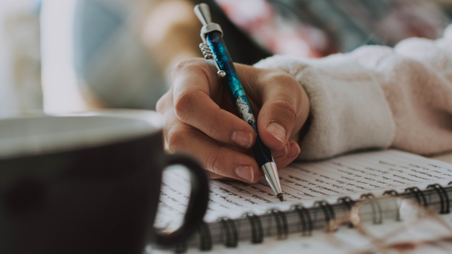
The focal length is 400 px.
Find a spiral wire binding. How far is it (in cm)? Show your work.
Location: (304, 220)
Edges: (299, 204), (310, 235)
Apparent span = sqrt((310 - 299)**2 + (235 - 204)**2) = 33 px
Real span ~ 1.8 cm
Depth = focal length * real span / apparent span = 400 * 1.8 / 33 = 21.8 cm
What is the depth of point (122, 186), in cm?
17.3
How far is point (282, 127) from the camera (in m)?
0.29
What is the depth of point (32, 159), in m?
0.16
